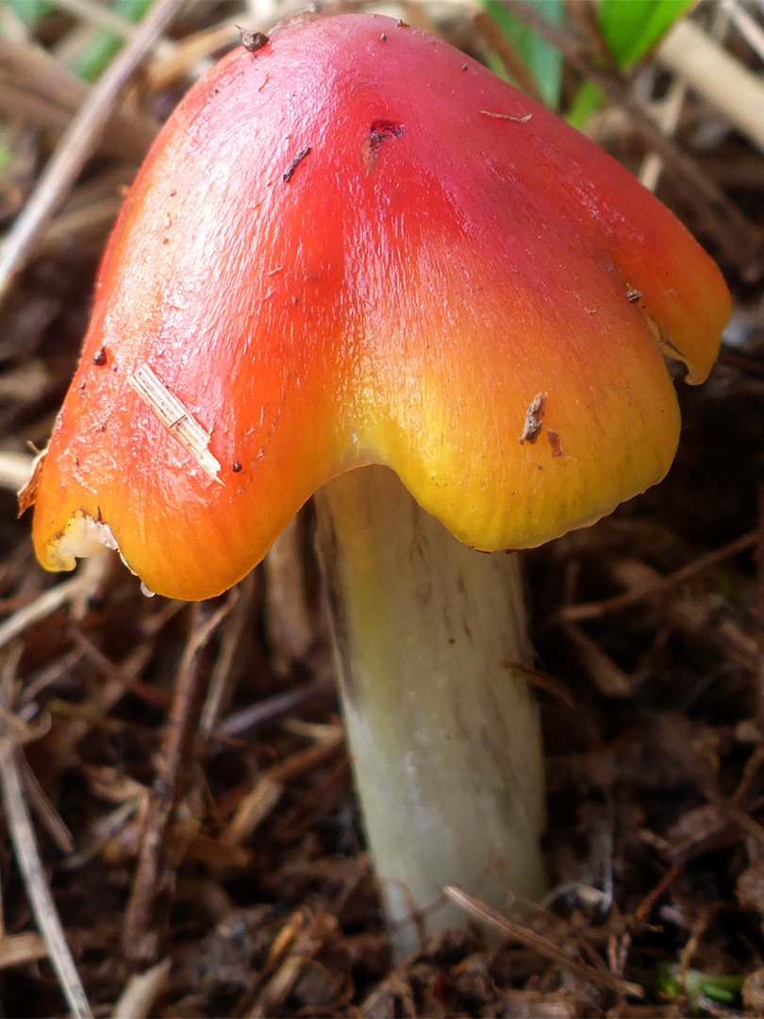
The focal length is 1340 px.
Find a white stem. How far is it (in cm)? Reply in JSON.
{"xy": [434, 703], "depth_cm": 10.4}
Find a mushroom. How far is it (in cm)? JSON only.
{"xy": [381, 392], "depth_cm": 8.6}
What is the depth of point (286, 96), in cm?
9.0
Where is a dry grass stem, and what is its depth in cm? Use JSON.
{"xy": [541, 944], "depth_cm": 10.3}
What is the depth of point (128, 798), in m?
0.128
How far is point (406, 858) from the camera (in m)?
0.110
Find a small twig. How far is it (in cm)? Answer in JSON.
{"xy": [168, 791], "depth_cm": 11.6}
